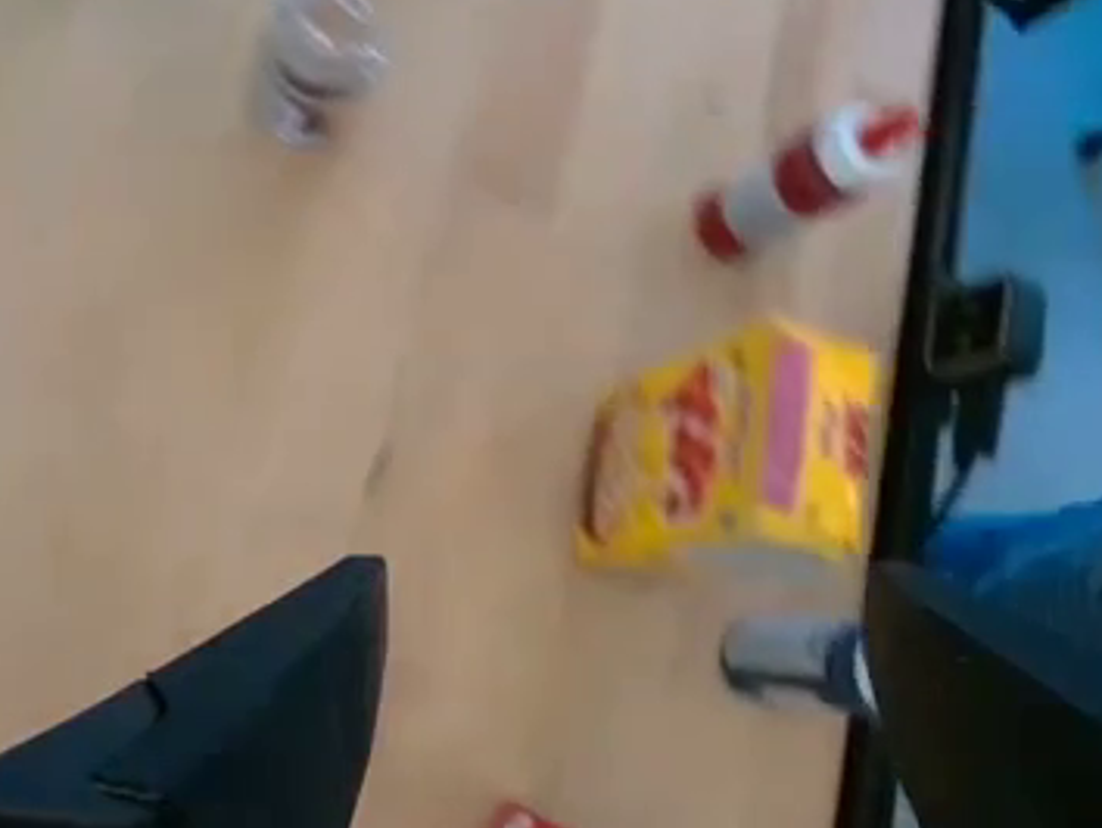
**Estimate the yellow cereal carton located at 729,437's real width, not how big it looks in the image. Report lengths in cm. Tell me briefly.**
The yellow cereal carton located at 729,437 is approximately 7.3 cm in width.

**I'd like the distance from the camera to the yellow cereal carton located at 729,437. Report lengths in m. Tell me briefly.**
The distance from the camera to the yellow cereal carton located at 729,437 is 0.322 m.

